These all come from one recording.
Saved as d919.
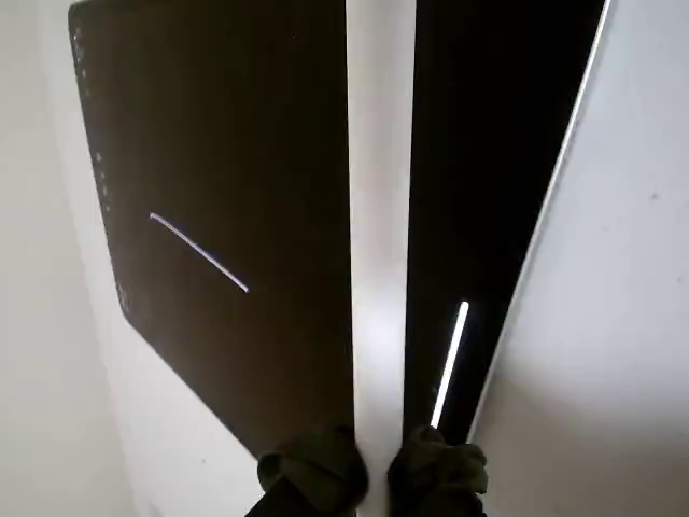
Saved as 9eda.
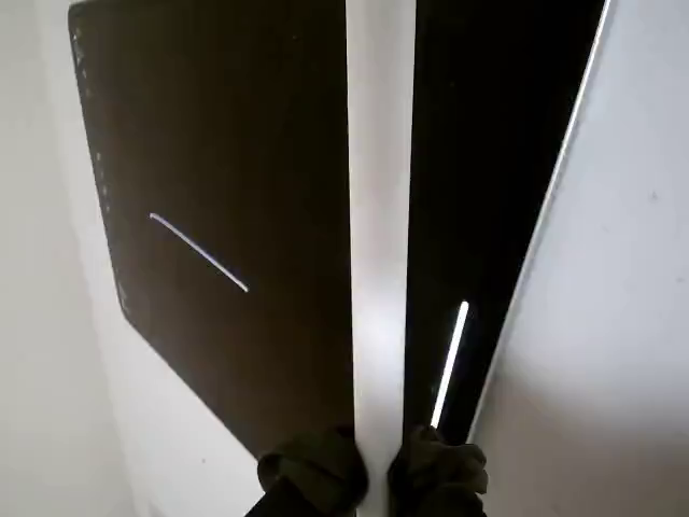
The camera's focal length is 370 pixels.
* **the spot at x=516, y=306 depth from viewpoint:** 2.8 inches
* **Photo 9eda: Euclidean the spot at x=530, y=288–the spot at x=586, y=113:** 1.2 inches
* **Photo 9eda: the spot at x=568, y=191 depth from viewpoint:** 2.4 inches
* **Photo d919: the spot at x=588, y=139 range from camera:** 2.2 inches
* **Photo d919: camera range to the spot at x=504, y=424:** 3.2 inches
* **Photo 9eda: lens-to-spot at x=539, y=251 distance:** 2.6 inches
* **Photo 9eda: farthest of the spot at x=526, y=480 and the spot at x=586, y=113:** the spot at x=526, y=480
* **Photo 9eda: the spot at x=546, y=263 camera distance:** 2.6 inches
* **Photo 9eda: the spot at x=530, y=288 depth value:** 2.7 inches
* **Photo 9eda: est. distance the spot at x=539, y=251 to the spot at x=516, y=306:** 0.5 inches
